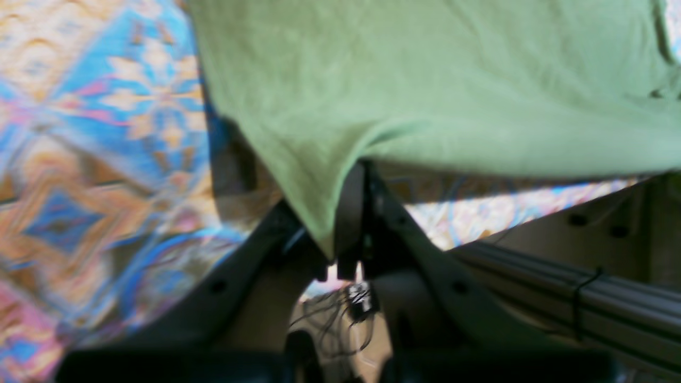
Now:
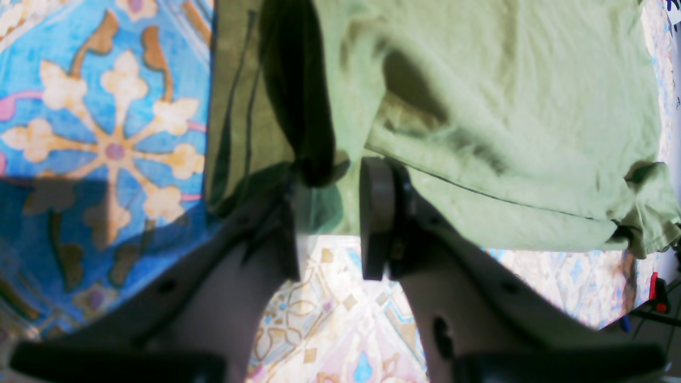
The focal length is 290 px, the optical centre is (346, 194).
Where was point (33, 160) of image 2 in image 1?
[125, 111]
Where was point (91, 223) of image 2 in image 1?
[163, 139]
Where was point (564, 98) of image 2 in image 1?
out of view
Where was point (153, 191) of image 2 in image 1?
[188, 115]
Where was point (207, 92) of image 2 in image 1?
[198, 48]
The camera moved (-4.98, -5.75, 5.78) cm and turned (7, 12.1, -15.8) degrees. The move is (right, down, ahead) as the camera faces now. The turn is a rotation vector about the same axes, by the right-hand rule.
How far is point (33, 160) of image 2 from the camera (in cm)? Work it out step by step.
Same point in image 1: (125, 111)
Lens distortion: too large to triangulate
Depth ~ 8.8 cm
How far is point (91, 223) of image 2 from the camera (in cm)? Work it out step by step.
Same point in image 1: (163, 139)
Lens distortion: small
Without the rotation = (163, 139) rotated by (-7, -12.1, 15.8) degrees = (93, 105)
Shift in y = 105 - 223 = -118 px
Pixels from centre = 105 - 194 = -89 px
Depth = (focal length * move down - pixels from centre * move ahead) / shift = (290 * (-5.75) - (-89) * 5.78) / (-118) = (-1667.5 - (-514.42)) / (-118) = -1153.08 / (-118) = 9.8 cm
